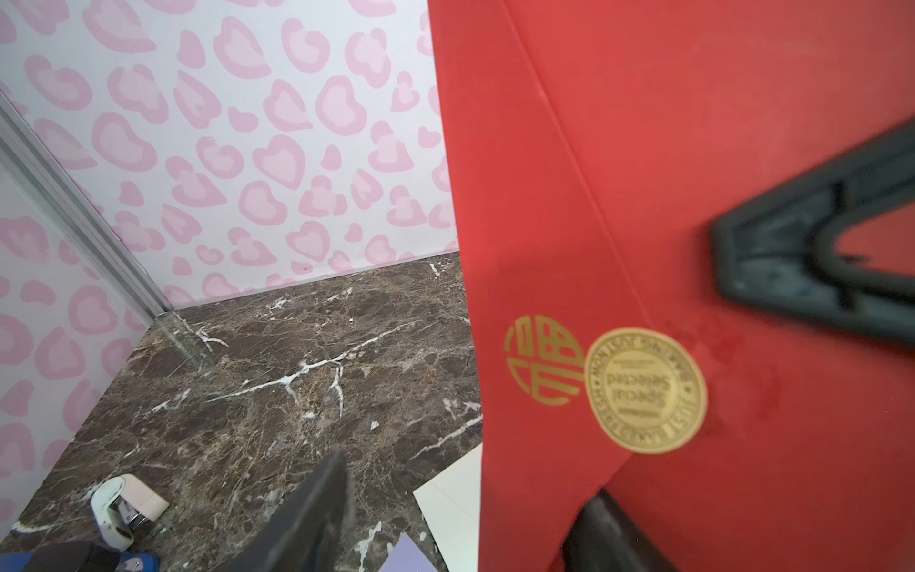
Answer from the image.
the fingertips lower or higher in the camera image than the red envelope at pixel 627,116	lower
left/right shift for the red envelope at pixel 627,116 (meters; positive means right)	+0.03
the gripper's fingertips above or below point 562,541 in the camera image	above
